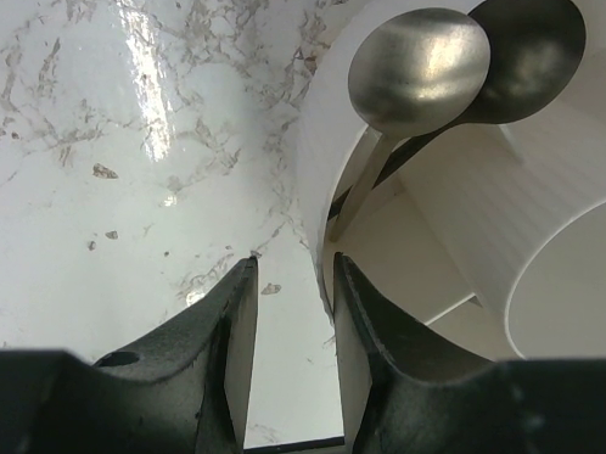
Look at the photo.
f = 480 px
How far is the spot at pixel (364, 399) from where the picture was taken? 86 millimeters.
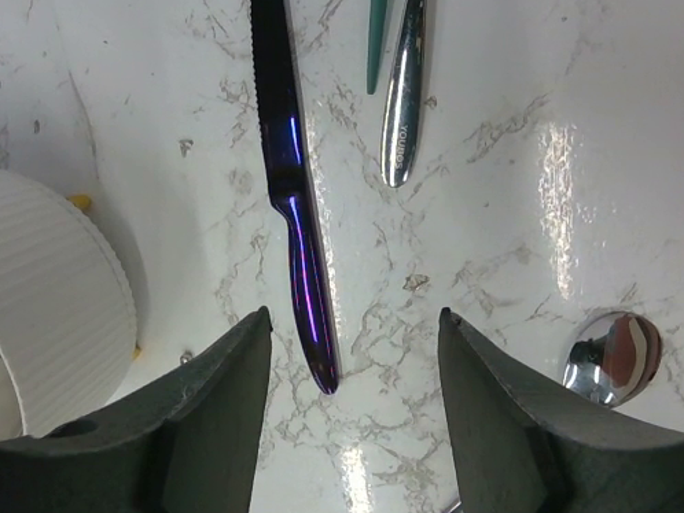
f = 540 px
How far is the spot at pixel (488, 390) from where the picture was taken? 92 millimeters.
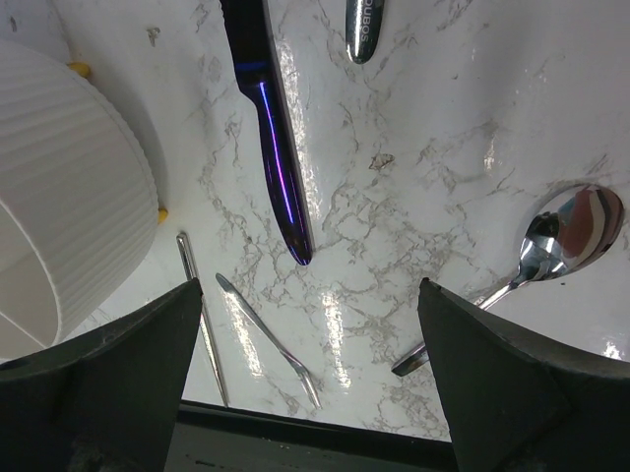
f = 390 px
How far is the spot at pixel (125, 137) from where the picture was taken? 194 millimeters.
